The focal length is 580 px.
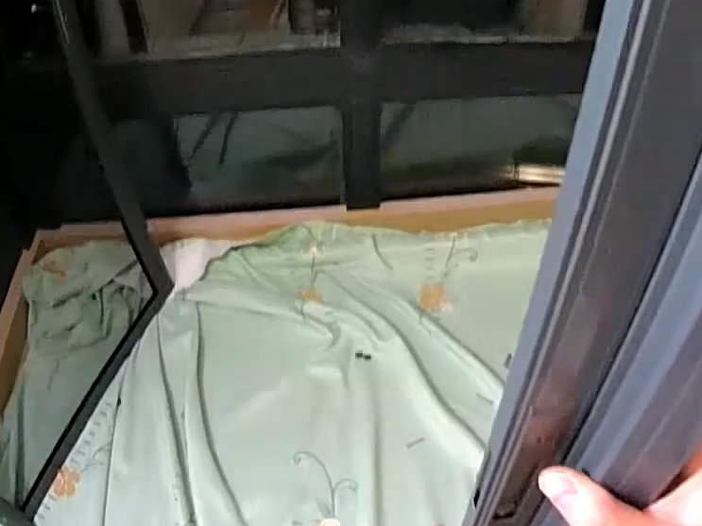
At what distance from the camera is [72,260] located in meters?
1.109

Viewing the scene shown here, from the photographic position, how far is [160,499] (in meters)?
0.803

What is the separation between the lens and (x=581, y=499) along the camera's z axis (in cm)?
20.2

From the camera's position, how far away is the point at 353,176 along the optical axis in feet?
3.646

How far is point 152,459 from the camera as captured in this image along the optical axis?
85.2cm
